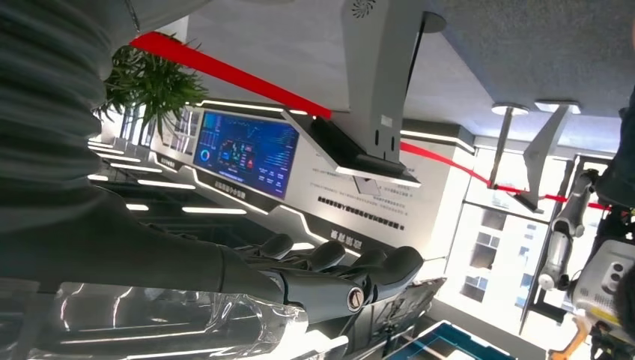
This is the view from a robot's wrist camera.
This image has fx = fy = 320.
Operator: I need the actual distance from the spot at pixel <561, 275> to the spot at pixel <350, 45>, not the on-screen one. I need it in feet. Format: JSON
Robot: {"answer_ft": 5.2}
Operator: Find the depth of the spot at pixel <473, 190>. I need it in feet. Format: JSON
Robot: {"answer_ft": 19.3}
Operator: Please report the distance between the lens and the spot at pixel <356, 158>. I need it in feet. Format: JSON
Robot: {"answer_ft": 3.2}
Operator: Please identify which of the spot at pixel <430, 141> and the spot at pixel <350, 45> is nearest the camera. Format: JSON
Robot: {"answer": "spot at pixel <350, 45>"}
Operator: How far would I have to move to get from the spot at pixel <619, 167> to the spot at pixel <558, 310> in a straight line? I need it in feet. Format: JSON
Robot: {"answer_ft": 18.0}
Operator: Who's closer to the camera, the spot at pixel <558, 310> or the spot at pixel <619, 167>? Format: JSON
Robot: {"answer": "spot at pixel <619, 167>"}
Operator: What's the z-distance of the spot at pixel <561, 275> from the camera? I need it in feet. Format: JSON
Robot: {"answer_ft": 5.4}
